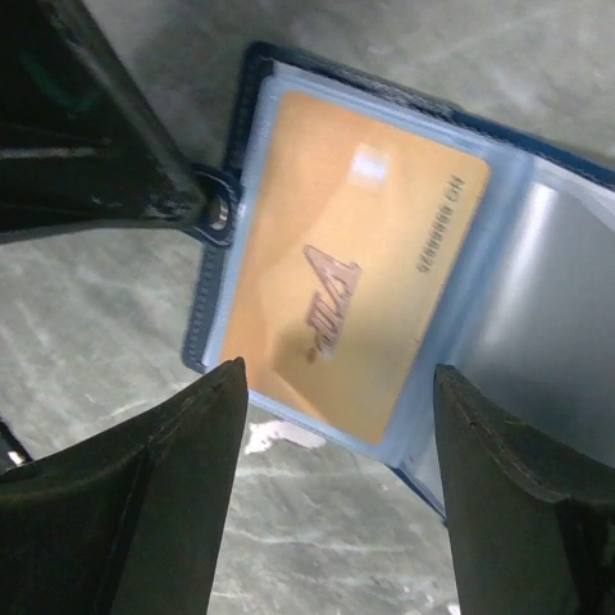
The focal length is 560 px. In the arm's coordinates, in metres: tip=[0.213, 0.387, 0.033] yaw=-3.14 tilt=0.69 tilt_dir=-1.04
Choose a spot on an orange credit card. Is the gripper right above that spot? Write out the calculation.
Orange credit card: at (349, 283)
Where the gripper would land: (346, 366)
Offset right in the picture: about 0.001 m
Offset up in the picture: about 0.024 m
Picture right, in the arm's axes = (cos(yaw), sin(yaw)) = (cos(-3.14), sin(-3.14)) = (-1.000, -0.002)
Picture up, in the arm's axes = (-sin(yaw), cos(yaw)) = (0.002, -1.000)
Move = offset right * picture right + offset up * picture up = 0.001 * (-1.000, -0.002) + 0.024 * (0.002, -1.000) = (-0.001, -0.024) m
Target = tip + move = (0.213, 0.387) + (-0.001, -0.024) = (0.212, 0.363) m
Length of the move = sqrt((-0.001)^2 + (-0.024)^2) = 0.024 m
Lined up (within 0.02 m)? 0.024 >= 0.02, so no
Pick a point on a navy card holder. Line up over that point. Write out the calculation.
Navy card holder: at (246, 77)
Where the gripper would land: (346, 366)
Offset right in the picture: about -0.032 m
Offset up in the picture: about 0.076 m
Picture right, in the arm's axes = (cos(yaw), sin(yaw)) = (cos(-3.14), sin(-3.14)) = (-1.000, -0.002)
Picture up, in the arm's axes = (-sin(yaw), cos(yaw)) = (0.002, -1.000)
Move = offset right * picture right + offset up * picture up = -0.032 * (-1.000, -0.002) + 0.076 * (0.002, -1.000) = (0.032, -0.076) m
Target = tip + move = (0.213, 0.387) + (0.032, -0.076) = (0.245, 0.311) m
Length of the move = sqrt(0.032^2 + (-0.076)^2) = 0.082 m
Lined up to begin with (within 0.02 m)? 0.082 >= 0.02, so no
